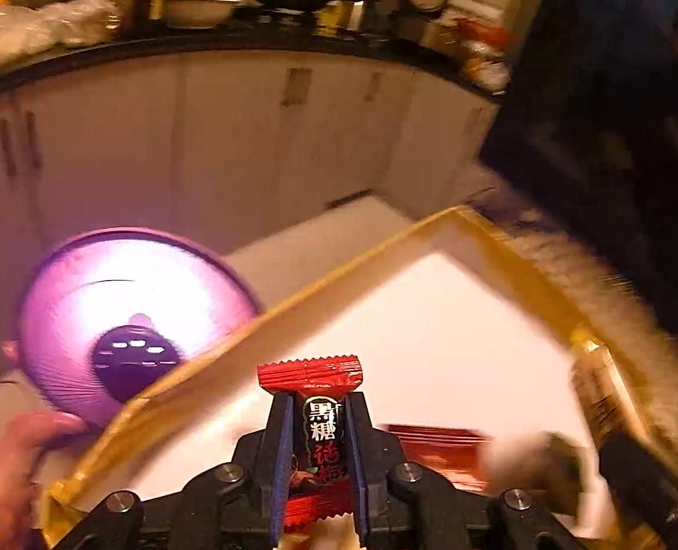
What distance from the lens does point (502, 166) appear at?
1.213ft

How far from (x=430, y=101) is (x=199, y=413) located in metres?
1.639

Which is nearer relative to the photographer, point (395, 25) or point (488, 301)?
point (488, 301)

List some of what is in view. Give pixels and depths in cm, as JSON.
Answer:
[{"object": "purple round lid", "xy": [129, 300], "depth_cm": 43.3}, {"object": "small red candy", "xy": [317, 435], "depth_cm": 10.3}, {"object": "gold-rimmed box", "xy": [365, 272], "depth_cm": 20.5}]

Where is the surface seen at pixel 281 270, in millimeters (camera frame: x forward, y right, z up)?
(1305, -207, 18)

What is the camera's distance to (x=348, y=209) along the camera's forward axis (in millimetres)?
1714

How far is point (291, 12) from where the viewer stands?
1.022 meters

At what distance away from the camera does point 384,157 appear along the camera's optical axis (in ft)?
5.448

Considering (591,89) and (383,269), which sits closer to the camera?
(383,269)

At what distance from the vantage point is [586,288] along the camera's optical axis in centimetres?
29.3

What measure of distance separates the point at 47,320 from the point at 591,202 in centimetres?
70.4

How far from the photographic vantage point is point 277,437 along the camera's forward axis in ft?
0.284

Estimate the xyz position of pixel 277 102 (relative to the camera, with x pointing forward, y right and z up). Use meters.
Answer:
(0.975, -0.175, 0.513)

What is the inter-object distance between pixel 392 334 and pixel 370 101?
131.1 centimetres

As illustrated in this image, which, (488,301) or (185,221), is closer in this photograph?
(488,301)

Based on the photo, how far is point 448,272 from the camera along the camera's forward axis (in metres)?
0.278

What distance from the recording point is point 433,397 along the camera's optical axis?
19.1cm
